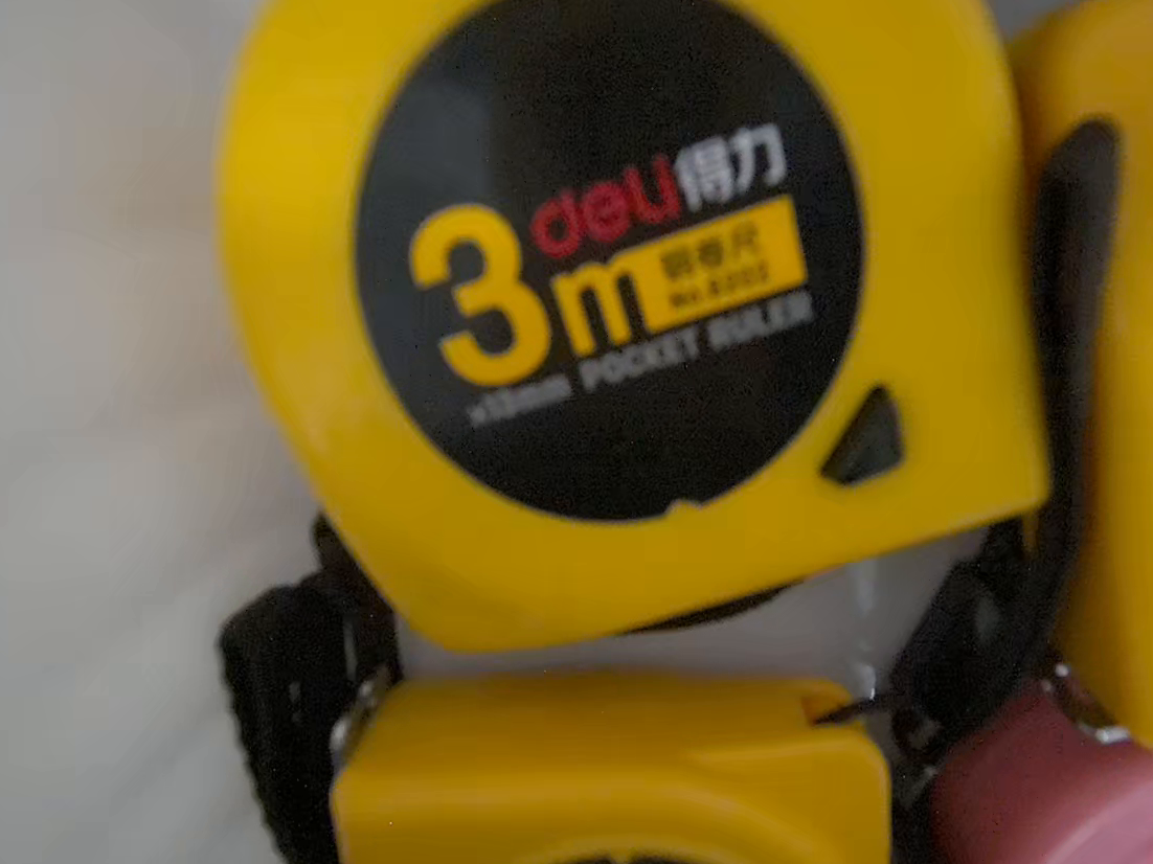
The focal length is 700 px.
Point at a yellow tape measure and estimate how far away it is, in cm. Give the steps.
Pixel: (609, 770)
Edges: (342, 860), (889, 860)
Size in the image = 889 - 342 = 547 px
Physical size: about 5.4 cm
Distance from the camera = focal length * physical size / size in the image = 700 * 5.4 / 547 = 6.9 cm
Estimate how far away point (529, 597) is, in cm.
5.7
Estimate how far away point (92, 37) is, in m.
0.07
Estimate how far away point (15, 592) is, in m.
0.09
